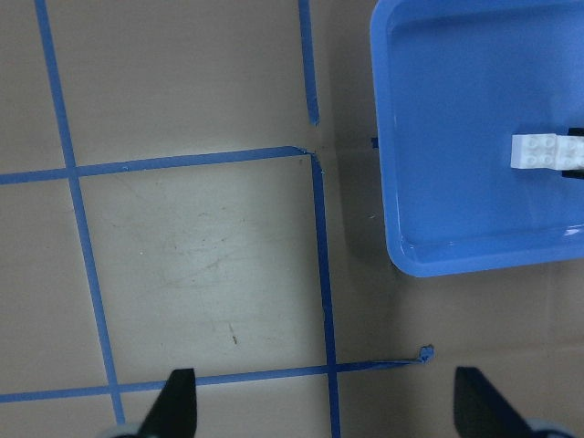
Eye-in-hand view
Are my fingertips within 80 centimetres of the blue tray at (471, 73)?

yes

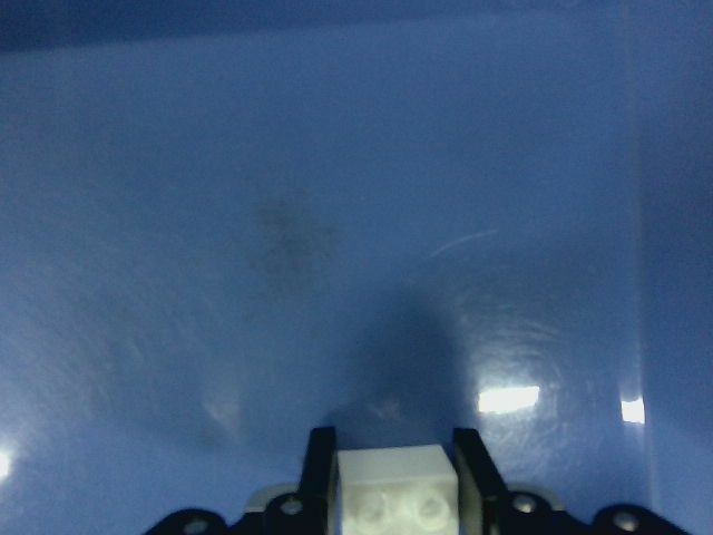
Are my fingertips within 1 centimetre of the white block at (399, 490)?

no

